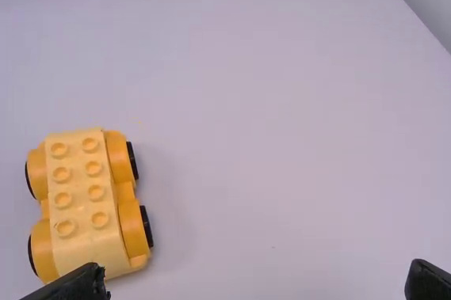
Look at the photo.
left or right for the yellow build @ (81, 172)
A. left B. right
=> A
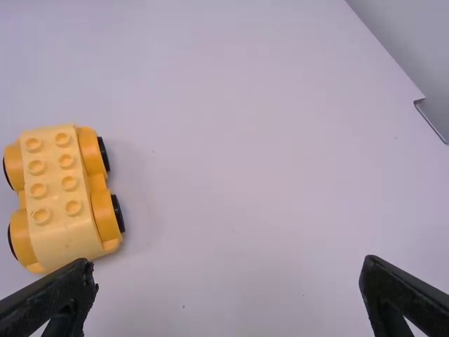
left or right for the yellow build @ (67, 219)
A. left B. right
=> A
